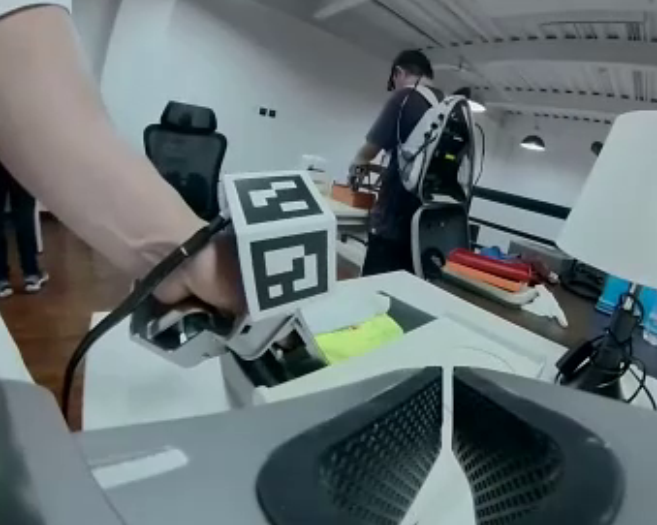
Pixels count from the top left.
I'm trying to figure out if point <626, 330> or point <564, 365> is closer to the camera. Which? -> point <626, 330>
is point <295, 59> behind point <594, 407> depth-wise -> yes
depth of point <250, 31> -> approx. 314 centimeters
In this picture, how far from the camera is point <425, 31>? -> approx. 321 centimeters
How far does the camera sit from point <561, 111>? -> approx. 333 centimeters
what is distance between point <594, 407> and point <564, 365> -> approx. 36 centimeters
